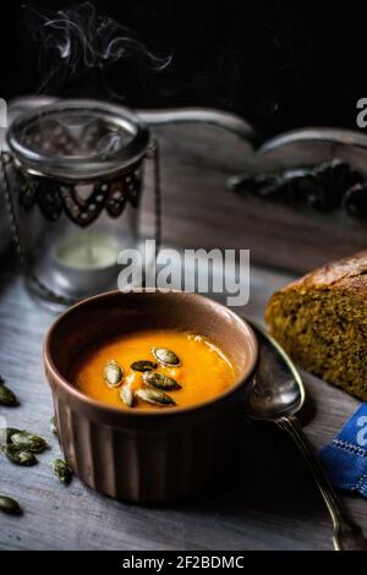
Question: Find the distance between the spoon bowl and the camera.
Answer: 555mm.

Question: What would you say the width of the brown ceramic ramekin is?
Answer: 89mm.

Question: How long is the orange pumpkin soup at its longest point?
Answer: 72mm.

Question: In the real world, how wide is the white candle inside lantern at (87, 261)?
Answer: 34mm.

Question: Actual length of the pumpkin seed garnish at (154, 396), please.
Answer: 18mm.

